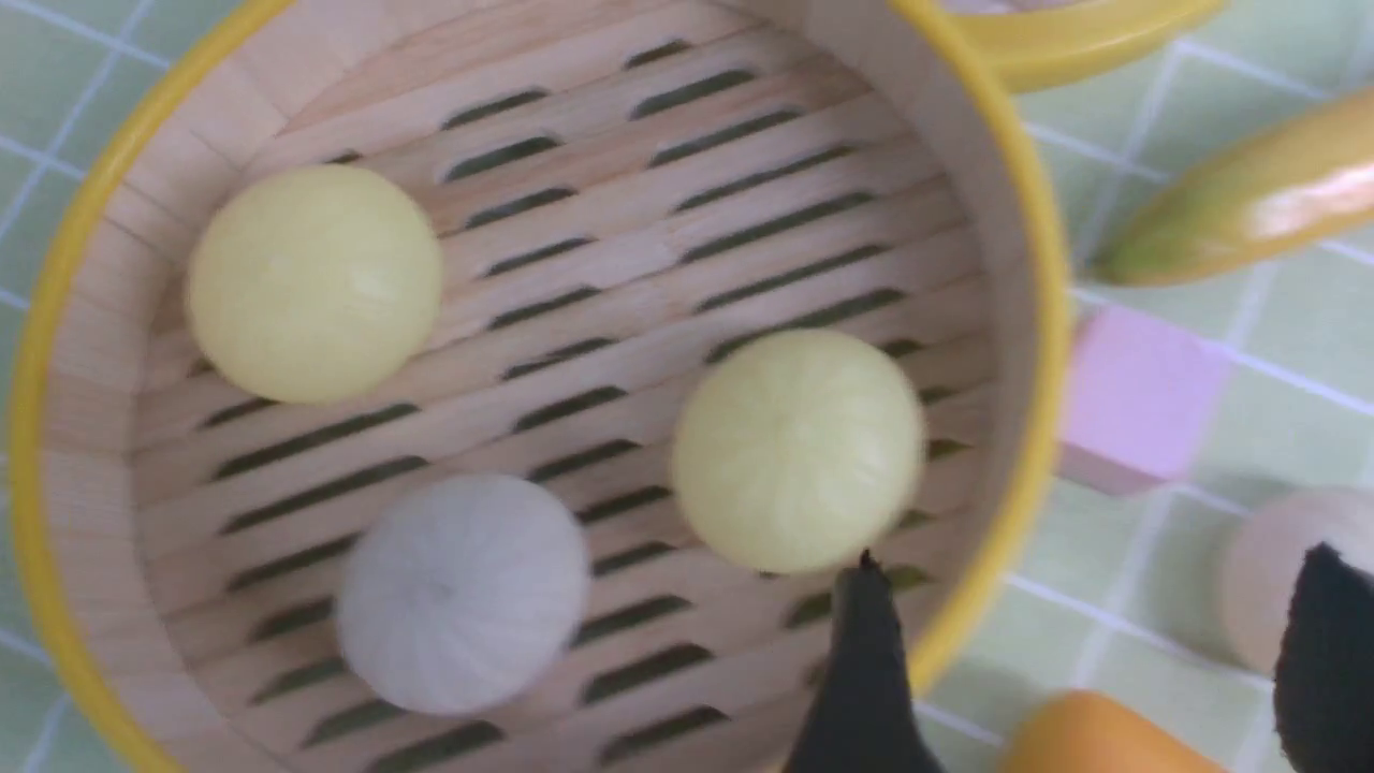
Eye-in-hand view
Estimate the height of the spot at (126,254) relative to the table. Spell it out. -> five centimetres
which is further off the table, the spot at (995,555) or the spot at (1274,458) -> the spot at (995,555)
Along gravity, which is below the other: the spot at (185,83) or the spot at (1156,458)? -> the spot at (1156,458)
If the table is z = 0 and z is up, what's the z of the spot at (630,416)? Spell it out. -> three centimetres
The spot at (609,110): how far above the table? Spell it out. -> three centimetres
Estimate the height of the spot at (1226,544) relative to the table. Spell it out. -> zero centimetres
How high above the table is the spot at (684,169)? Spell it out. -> three centimetres
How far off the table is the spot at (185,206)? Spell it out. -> four centimetres
